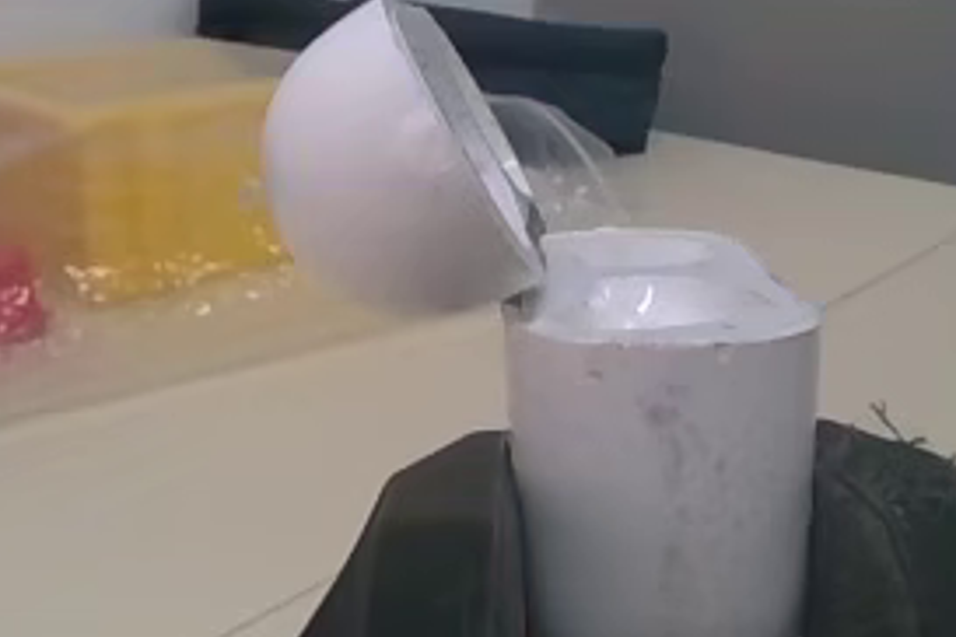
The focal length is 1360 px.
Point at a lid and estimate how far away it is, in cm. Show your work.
Pixel: (400, 197)
Opposite edges: (315, 43), (461, 306)
Apparent size = √((461 - 315)² + (306 - 43)²) = 301 px
Physical size ≈ 1.9 cm
Distance = focal length × physical size / apparent size = 1360 × 1.9 / 301 = 8.6 cm
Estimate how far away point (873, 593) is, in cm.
7.4
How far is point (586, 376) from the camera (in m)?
0.08
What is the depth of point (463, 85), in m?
0.09
